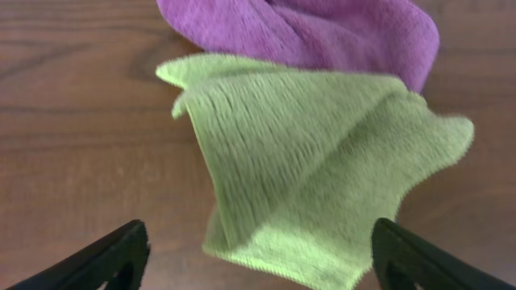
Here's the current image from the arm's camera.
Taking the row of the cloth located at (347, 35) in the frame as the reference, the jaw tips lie below it.
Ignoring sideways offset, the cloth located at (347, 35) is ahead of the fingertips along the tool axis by 5.0 inches.
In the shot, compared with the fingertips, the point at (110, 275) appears lower.
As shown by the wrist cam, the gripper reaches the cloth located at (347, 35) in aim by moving up.
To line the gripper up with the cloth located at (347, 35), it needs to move 2.5 inches right.
